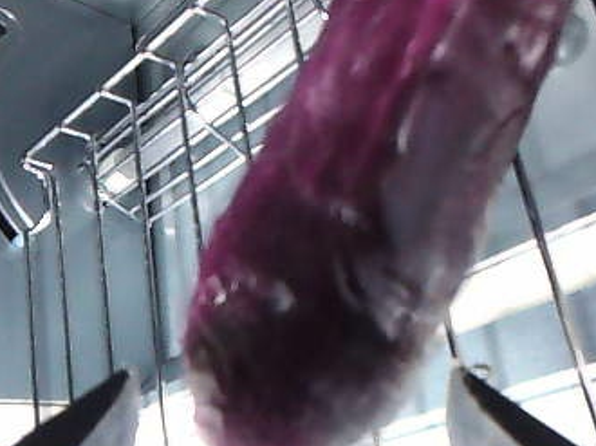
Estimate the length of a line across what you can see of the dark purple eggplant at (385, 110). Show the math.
Real size: about 3.9 cm
Opposite edges: (302, 69), (504, 170)
Size in pixels = sqrt((504 - 302)^2 + (170 - 69)^2) = 226 px
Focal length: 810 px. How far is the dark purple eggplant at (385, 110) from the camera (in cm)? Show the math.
Depth = focal length * real size / size in pixels = 810 * 3.9 / 226 = 14.0 cm
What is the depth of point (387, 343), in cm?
13.0
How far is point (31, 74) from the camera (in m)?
0.31
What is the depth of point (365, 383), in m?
0.13
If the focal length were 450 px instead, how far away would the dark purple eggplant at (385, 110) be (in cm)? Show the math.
Depth = focal length * real size / size in pixels = 450 * 3.9 / 226 = 7.8 cm
